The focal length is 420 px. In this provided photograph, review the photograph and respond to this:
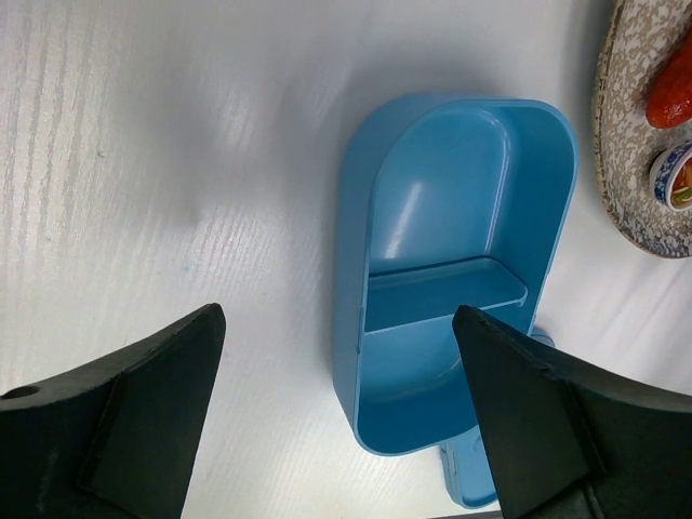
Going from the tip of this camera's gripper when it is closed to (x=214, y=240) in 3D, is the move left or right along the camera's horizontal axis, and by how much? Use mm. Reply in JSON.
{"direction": "left", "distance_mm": 56}

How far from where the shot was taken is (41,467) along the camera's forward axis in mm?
61

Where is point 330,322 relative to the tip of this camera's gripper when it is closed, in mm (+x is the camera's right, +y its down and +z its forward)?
(-7, 13, 80)

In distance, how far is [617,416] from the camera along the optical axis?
0.06m

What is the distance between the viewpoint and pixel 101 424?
0.08 metres

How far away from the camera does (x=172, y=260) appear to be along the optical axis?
181 millimetres

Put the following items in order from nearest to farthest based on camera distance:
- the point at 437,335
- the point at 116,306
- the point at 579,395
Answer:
the point at 579,395 < the point at 116,306 < the point at 437,335

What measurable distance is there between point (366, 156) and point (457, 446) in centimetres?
24.9

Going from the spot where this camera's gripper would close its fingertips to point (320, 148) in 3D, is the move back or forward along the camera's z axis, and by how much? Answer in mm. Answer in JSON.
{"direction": "forward", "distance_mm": 33}

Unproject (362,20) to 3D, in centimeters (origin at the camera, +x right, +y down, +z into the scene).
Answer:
(0.6, -9.6, 16.5)

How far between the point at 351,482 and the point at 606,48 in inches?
11.94

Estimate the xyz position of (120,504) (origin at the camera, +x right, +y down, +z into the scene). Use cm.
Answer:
(-4.5, 4.8, 8.2)

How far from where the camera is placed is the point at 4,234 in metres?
0.15

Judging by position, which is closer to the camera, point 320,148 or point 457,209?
point 320,148

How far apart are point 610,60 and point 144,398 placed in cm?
23.1

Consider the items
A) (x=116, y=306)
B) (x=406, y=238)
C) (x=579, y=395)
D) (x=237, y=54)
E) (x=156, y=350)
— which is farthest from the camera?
(x=406, y=238)

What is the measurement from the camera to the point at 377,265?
21.9 cm

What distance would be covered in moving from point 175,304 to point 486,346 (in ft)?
0.45

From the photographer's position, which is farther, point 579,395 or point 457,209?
point 457,209

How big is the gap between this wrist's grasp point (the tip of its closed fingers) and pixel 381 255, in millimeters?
73

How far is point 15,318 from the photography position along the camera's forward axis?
0.17 m

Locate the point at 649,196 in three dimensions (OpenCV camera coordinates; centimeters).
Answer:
(19.2, -4.3, 26.5)

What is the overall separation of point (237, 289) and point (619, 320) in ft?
1.00

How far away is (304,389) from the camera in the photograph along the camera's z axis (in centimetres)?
24.5

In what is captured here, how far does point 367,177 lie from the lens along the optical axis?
0.16m

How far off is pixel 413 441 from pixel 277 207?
15.4 cm

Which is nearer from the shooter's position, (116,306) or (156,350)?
(156,350)
